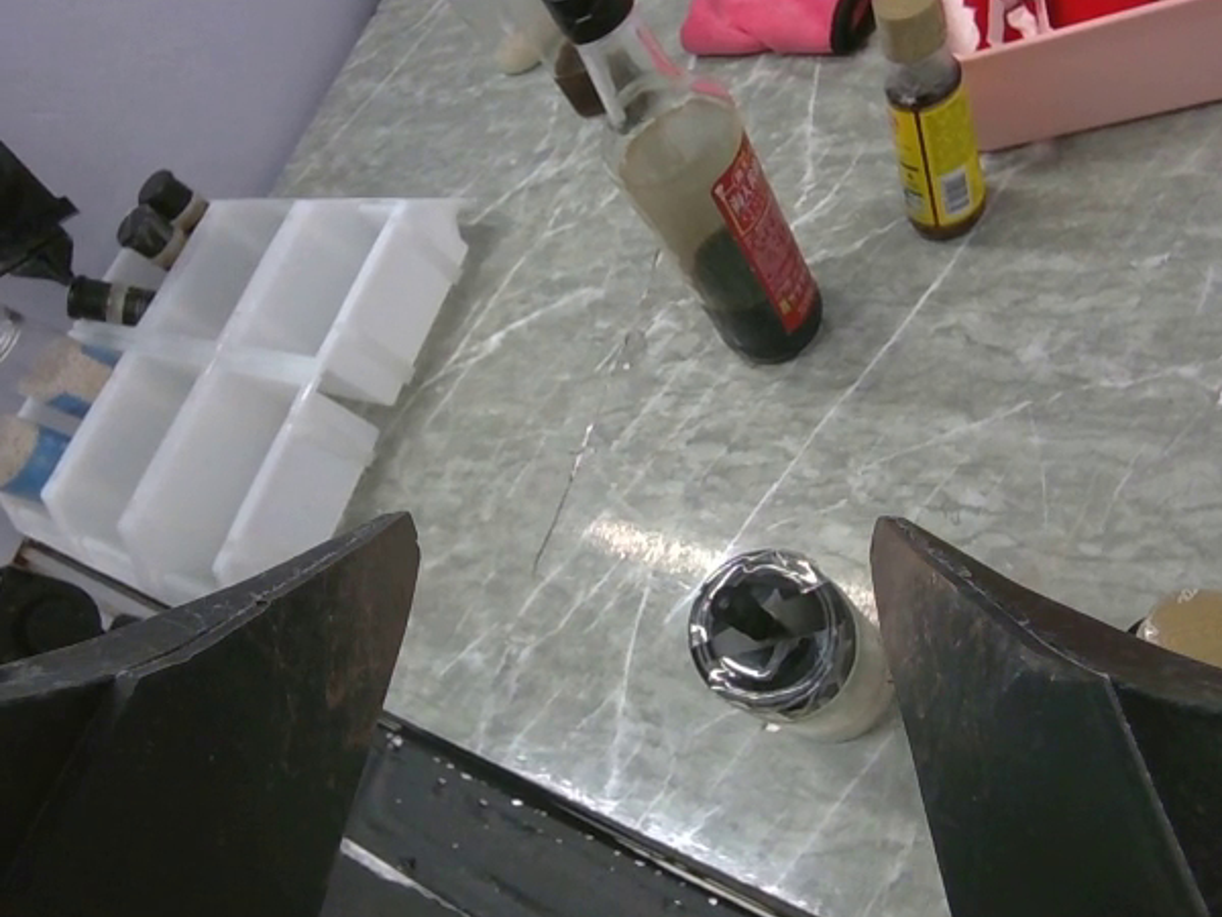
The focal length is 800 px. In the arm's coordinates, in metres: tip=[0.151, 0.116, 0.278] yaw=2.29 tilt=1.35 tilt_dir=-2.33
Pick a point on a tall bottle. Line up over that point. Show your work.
Tall bottle: at (681, 155)
Going straight down, the gripper lands at: (908, 714)
Error right in the image ≈ -0.038 m
Error up in the image ≈ 0.213 m
Image right, in the arm's axes = (cos(yaw), sin(yaw)) = (cos(2.29), sin(2.29)) = (-0.659, 0.752)
Image up, in the arm's axes = (-sin(yaw), cos(yaw)) = (-0.752, -0.659)
Move = error right * image right + error up * image up = -0.038 * (-0.659, 0.752) + 0.213 * (-0.752, -0.659) = (-0.135, -0.169) m
Target = tip + move = (0.151, 0.116) + (-0.135, -0.169) = (0.016, -0.053) m
Length of the move = sqrt((-0.135)^2 + (-0.169)^2) = 0.216 m
Already lined up (within 0.02 m)? 0.216 >= 0.02, so no
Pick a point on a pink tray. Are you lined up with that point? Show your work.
Pink tray: at (1188, 49)
Going straight down, the gripper lands at: (908, 714)
Error right in the image ≈ 0.188 m
Error up in the image ≈ 0.304 m
Image right, in the arm's axes = (cos(yaw), sin(yaw)) = (cos(2.29), sin(2.29)) = (-0.659, 0.752)
Image up, in the arm's axes = (-sin(yaw), cos(yaw)) = (-0.752, -0.659)
Move = error right * image right + error up * image up = 0.188 * (-0.659, 0.752) + 0.304 * (-0.752, -0.659) = (-0.353, -0.059) m
Target = tip + move = (0.151, 0.116) + (-0.353, -0.059) = (-0.202, 0.057) m
Length of the move = sqrt((-0.353)^2 + (-0.059)^2) = 0.358 m
Lined up (within 0.02 m)? 0.358 >= 0.02, so no
